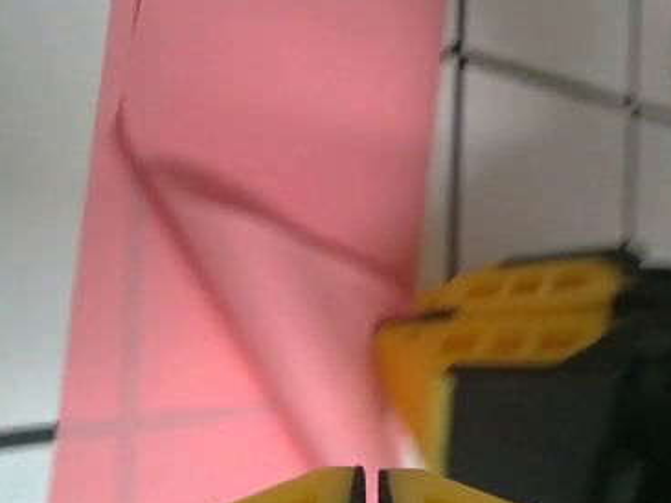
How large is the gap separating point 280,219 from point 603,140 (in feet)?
0.485

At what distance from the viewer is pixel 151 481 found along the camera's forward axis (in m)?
0.163

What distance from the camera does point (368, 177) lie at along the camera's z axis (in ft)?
0.651

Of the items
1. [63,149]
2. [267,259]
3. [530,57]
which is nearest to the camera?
[63,149]

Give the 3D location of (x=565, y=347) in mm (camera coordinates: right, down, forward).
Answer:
(51, 21, 159)

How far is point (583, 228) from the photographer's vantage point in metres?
0.261

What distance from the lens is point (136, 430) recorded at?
16.0 cm

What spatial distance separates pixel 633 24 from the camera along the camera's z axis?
0.916 ft

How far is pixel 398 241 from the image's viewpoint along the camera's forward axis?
0.674 ft

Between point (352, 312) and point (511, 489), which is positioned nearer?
point (511, 489)

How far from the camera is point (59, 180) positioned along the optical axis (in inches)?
5.86

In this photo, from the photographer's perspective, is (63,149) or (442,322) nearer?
(63,149)

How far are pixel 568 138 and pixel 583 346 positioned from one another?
0.396 ft

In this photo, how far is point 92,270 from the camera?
0.504 feet

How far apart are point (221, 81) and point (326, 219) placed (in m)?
0.044

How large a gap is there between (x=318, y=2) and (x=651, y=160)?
171 mm

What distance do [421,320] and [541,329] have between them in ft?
0.114

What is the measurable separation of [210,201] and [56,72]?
0.043m

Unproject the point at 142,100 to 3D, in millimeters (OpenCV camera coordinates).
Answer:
(-42, -33, 159)

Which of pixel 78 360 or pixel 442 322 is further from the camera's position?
pixel 442 322

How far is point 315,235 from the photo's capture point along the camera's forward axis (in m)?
0.188

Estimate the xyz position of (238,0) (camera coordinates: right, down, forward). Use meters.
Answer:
(-0.023, -0.060, 0.172)

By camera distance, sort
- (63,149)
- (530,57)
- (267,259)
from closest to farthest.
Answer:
(63,149), (267,259), (530,57)
